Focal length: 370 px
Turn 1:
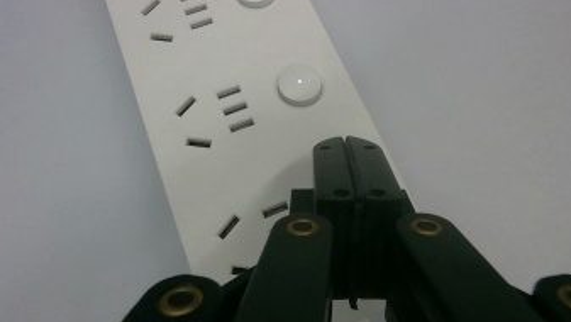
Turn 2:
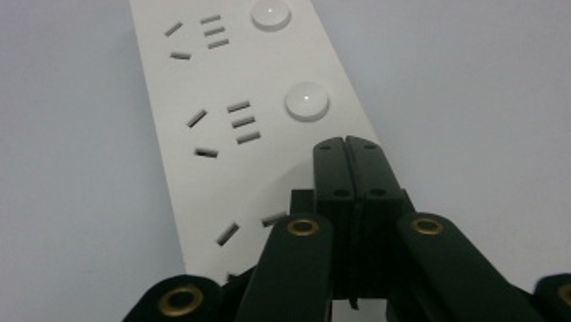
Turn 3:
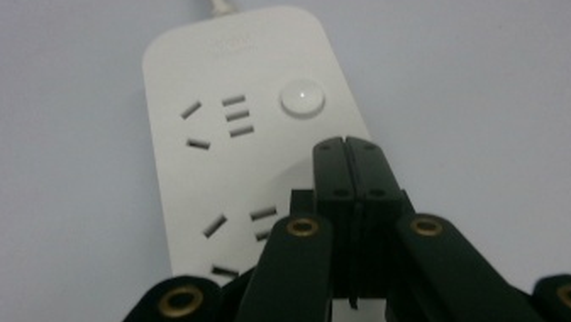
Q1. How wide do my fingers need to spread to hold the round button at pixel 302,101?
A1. 1.5 cm

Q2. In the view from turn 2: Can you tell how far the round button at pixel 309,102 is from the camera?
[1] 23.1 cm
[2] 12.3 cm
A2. 2

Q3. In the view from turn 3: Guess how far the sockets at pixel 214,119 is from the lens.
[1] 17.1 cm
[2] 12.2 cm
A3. 2

